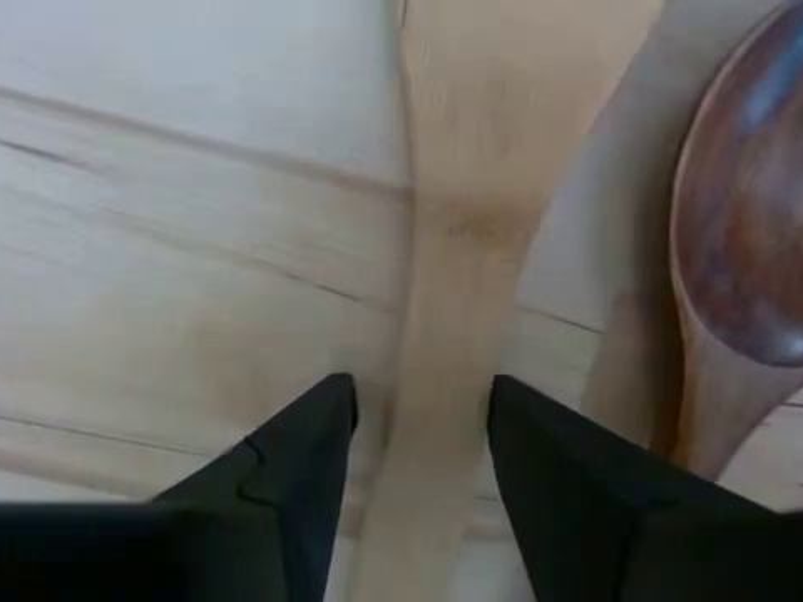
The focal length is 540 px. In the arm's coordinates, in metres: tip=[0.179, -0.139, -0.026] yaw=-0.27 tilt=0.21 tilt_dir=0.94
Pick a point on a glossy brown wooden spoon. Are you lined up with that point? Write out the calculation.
Glossy brown wooden spoon: at (785, 218)
Spot straight below the gripper: (419, 395)
Error right in the image ≈ 0.057 m
Error up in the image ≈ 0.035 m
Image right, in the arm's axes = (cos(yaw), sin(yaw)) = (cos(-0.27), sin(-0.27)) = (0.964, -0.267)
Image up, in the arm's axes = (-sin(yaw), cos(yaw)) = (0.267, 0.964)
Move = error right · image right + error up · image up = 0.057 · (0.964, -0.267) + 0.035 · (0.267, 0.964) = (0.064, 0.019) m
Goal = tip + move = (0.179, -0.139) + (0.064, 0.019) = (0.243, -0.120) m
Length of the move = √(0.064² + 0.019²) = 0.067 m
Lined up (within 0.02 m)? 0.067 ≥ 0.02, so no
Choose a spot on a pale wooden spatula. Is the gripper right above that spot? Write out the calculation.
Pale wooden spatula: at (459, 266)
Spot straight below the gripper: (419, 395)
Error right in the image ≈ 0.005 m
Error up in the image ≈ 0.026 m
Image right, in the arm's axes = (cos(yaw), sin(yaw)) = (cos(-0.27), sin(-0.27)) = (0.964, -0.267)
Image up, in the arm's axes = (-sin(yaw), cos(yaw)) = (0.267, 0.964)
Move = error right · image right + error up · image up = 0.005 · (0.964, -0.267) + 0.026 · (0.267, 0.964) = (0.012, 0.024) m
Goal = tip + move = (0.179, -0.139) + (0.012, 0.024) = (0.191, -0.115) m
Length of the move = √(0.012² + 0.024²) = 0.027 m
Lined up (within 0.02 m)? 0.027 ≥ 0.02, so no
